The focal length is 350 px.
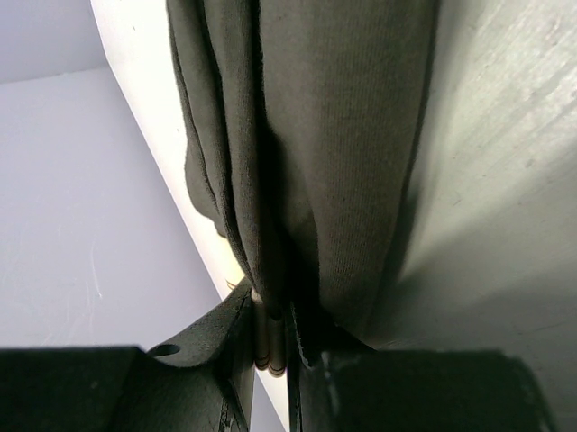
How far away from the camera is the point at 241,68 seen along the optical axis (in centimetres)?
8.5

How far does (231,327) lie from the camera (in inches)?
3.39

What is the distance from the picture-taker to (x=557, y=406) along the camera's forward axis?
6.4cm

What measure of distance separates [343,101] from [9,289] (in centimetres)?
46.2

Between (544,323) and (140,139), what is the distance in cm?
53.6

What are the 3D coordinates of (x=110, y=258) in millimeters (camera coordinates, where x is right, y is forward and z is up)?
(-222, 422, -48)

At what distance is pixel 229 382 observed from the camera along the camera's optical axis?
6.6cm

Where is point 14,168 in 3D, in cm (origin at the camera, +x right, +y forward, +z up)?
(-35.9, 44.6, 6.5)

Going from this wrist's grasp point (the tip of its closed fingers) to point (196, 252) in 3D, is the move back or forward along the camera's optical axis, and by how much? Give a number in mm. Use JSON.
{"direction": "forward", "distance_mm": 297}

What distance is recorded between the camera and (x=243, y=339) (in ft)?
0.291

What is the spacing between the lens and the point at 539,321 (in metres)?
0.061

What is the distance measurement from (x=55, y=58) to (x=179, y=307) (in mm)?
405

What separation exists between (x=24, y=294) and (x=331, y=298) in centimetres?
42.5

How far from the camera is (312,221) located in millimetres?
98

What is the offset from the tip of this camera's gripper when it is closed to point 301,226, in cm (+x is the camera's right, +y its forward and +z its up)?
(1.0, -4.5, 2.2)

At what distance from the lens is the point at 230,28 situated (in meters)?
0.082

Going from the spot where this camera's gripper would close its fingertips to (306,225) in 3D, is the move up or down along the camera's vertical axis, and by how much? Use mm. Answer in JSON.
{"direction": "up", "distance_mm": 23}

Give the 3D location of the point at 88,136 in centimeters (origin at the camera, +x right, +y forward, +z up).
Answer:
(-29.0, 49.2, 11.7)

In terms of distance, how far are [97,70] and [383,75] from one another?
0.620 metres

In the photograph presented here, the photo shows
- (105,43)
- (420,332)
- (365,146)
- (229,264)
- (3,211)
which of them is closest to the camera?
(365,146)

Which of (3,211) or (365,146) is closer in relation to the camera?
(365,146)

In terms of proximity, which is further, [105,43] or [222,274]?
[105,43]

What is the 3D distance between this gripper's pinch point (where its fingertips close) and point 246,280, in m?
0.023

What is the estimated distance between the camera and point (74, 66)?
20.63 inches

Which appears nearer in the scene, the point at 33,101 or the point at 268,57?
the point at 268,57

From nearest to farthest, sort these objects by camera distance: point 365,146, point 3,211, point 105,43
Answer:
point 365,146
point 3,211
point 105,43

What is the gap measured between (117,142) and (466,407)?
552 millimetres
